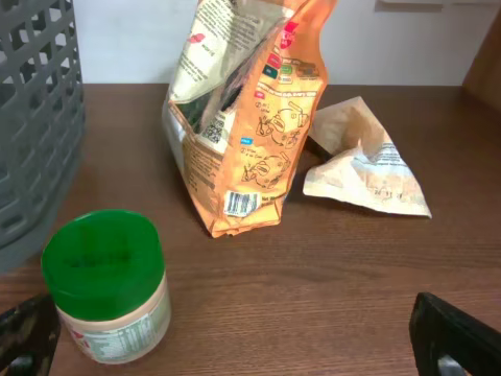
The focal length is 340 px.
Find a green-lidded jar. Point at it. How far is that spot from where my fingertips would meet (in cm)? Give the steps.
Where the fingertips would meet: at (237, 311), depth ≈ 9.5 cm
Green-lidded jar: at (102, 261), depth ≈ 18.9 cm
Ahead = object depth - fingertip depth = 18.9 - 9.5 = 9.4 cm
Right of the fingertips ≈ -7.6 cm
Down from the fingertips ≈ 0.7 cm
Distance = √(ahead² + right² + down²) = √(9.4² + (-7.6)² + 0.7²) = 12.1 cm
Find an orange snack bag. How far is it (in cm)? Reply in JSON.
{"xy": [248, 83], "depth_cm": 25.3}
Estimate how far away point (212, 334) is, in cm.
24.5
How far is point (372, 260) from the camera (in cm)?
30.7
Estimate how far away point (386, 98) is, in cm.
59.8
